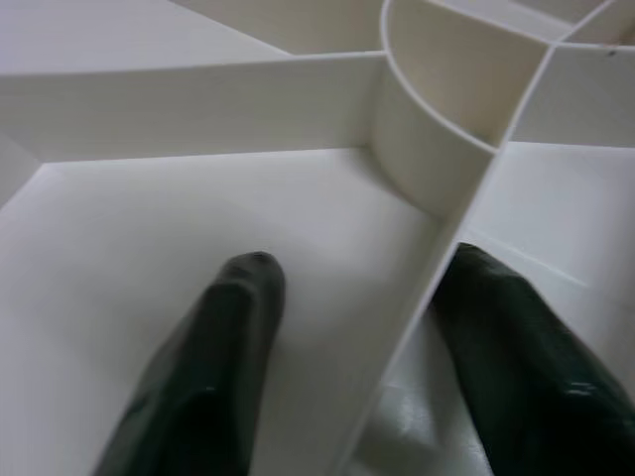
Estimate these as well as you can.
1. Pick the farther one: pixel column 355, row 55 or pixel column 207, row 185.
Pixel column 207, row 185 is deeper.
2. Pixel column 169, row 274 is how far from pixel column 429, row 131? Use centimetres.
Roughly 7.8 cm in a straight line.
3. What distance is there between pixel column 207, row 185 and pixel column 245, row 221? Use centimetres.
It's about 1.8 cm.
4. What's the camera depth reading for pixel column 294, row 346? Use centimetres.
It's roughly 9.8 cm from the lens.
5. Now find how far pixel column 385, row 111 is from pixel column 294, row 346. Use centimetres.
Best guess: 6.4 cm.
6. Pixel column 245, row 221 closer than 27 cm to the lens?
yes
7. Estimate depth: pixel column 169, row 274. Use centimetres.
Estimated at 11.1 cm.
